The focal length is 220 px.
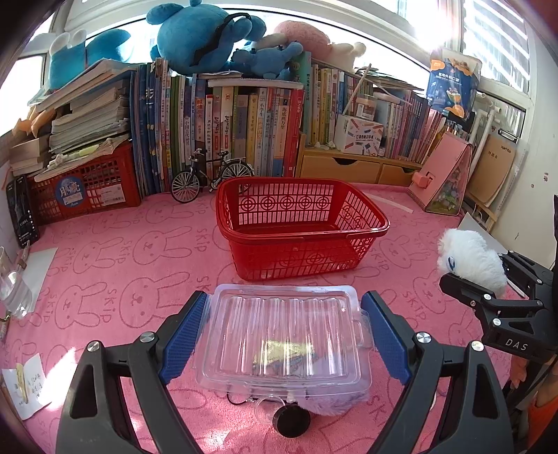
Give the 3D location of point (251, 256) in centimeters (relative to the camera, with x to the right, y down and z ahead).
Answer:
(-3.4, 2.4, 22.9)

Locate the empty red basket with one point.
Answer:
(300,227)

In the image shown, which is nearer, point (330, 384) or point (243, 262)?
point (330, 384)

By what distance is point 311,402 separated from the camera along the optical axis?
115 mm

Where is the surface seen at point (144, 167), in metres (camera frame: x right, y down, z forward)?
(-0.282, -0.137, 0.355)

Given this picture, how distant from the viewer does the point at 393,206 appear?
494 millimetres

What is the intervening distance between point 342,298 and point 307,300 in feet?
0.06

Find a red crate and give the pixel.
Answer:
(84,189)

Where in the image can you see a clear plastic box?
(284, 342)

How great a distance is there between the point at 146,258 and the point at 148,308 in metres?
0.09

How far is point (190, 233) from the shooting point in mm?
325

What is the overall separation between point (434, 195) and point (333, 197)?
0.35 metres

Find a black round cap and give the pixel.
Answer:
(291, 421)

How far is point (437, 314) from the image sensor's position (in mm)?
245

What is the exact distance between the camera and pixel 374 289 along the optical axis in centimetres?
27.9

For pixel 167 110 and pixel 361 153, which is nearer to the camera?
pixel 167 110

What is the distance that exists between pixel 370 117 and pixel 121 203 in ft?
2.05

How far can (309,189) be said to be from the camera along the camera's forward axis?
1.142 ft

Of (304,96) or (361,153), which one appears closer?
(304,96)

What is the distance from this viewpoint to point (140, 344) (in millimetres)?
59

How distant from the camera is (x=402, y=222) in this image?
17.19 inches

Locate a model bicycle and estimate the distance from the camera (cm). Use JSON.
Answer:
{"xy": [209, 175], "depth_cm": 41.8}

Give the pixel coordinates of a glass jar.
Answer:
(12, 290)
